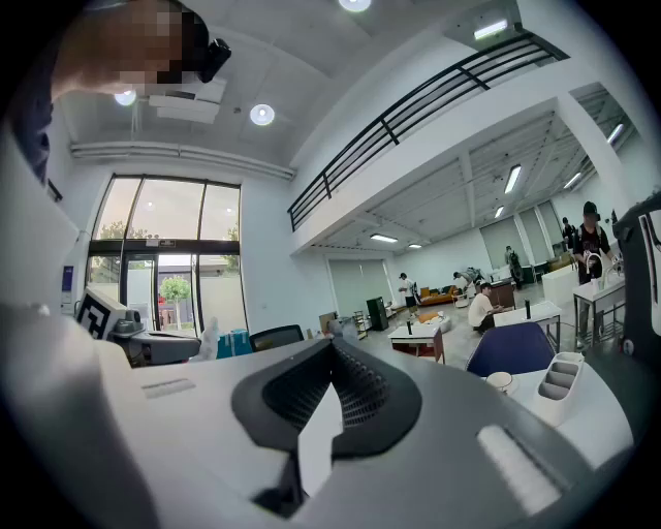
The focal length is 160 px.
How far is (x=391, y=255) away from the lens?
650.8cm

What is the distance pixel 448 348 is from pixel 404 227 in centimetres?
302.3

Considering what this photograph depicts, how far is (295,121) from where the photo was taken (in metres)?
3.08

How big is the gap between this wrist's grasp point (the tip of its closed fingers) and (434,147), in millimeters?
2136

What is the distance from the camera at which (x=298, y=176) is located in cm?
389.4

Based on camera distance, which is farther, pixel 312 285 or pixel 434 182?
pixel 312 285

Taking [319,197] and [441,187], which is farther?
[319,197]

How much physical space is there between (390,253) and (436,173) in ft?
15.69

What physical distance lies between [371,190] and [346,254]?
3.09m

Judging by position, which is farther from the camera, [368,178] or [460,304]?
[460,304]

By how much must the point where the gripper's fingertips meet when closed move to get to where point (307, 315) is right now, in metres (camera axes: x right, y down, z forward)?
(-0.621, 1.239, 3.469)

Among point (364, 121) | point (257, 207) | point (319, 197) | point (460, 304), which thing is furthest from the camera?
point (460, 304)

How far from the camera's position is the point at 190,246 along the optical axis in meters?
2.68

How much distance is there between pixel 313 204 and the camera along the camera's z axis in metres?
3.44

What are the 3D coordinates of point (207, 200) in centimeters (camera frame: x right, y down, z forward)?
(-320.8, -153.7, 317.0)

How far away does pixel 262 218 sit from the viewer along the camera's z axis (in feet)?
11.81

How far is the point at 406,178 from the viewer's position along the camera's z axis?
5.638 ft

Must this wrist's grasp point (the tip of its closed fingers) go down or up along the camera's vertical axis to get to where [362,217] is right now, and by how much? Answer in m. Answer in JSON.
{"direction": "up", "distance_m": 0.856}

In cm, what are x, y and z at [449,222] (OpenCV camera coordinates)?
(346.2, -115.9, 395.2)

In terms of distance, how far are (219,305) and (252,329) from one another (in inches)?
35.05

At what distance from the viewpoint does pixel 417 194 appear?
251.0 centimetres

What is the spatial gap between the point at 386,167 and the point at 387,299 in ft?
16.63

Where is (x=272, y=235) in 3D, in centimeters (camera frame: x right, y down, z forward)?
(-150.1, -64.8, 363.4)

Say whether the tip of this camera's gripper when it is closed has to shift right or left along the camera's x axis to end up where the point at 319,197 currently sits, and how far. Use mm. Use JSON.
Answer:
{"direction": "left", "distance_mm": 293}

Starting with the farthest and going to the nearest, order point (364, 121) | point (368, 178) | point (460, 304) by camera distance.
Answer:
point (460, 304)
point (364, 121)
point (368, 178)

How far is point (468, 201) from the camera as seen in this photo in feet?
9.11

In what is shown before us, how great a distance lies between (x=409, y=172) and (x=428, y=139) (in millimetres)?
450
